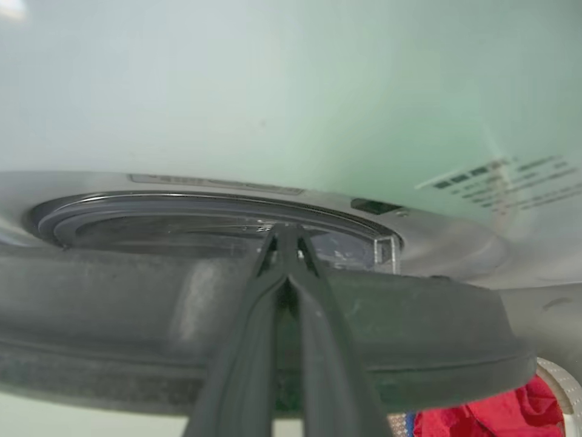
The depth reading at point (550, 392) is 355 millimeters.
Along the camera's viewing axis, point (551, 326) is 464 millimeters out.
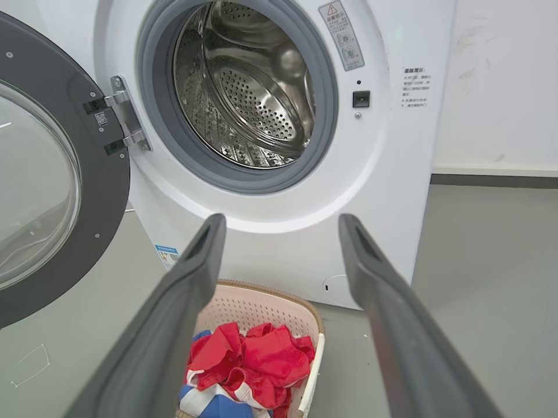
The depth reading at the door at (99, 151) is 487 millimeters.
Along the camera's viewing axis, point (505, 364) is 537 millimeters out.
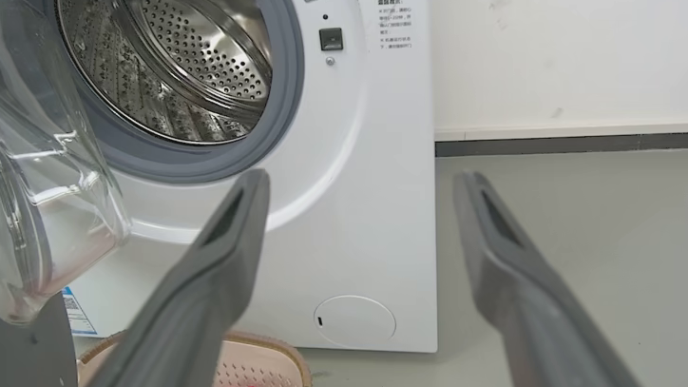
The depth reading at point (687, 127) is 1048 millimeters.
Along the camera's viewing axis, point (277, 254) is 610 millimeters out.
